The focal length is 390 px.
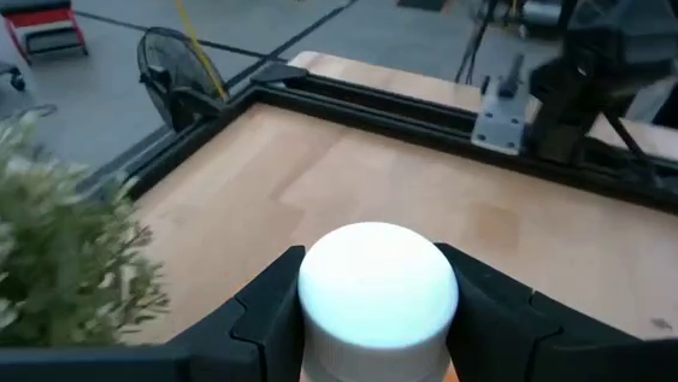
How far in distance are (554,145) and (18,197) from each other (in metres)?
0.43

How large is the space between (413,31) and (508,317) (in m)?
3.22

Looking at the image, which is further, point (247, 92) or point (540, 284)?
point (247, 92)

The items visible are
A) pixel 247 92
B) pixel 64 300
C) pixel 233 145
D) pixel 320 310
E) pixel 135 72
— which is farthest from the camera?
pixel 135 72

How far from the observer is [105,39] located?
2.80 meters

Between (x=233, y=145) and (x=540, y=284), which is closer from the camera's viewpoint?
(x=540, y=284)

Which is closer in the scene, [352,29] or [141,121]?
[141,121]

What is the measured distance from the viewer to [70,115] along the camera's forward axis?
2.04 metres

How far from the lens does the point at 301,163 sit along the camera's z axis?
432 millimetres

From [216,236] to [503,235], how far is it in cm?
26.4

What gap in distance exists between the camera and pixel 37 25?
2360 mm

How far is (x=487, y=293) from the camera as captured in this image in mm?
75

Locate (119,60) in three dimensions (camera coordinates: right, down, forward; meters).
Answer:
(-1.463, -0.868, 2.541)

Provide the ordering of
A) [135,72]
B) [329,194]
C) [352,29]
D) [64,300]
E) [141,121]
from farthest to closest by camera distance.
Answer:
[352,29], [135,72], [141,121], [329,194], [64,300]

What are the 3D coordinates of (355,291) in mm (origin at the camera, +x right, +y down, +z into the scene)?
(3, 21, 82)

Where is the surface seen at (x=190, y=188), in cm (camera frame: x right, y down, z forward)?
(-15.2, -0.2, 39.6)

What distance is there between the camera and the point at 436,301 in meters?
0.08

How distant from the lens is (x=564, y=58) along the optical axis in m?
0.35

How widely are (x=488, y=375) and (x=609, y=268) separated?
1.099ft

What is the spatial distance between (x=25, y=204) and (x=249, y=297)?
0.321 feet

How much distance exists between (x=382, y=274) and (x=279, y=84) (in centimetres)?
47.9

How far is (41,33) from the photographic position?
2.45m

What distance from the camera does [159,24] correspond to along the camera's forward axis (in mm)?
3004
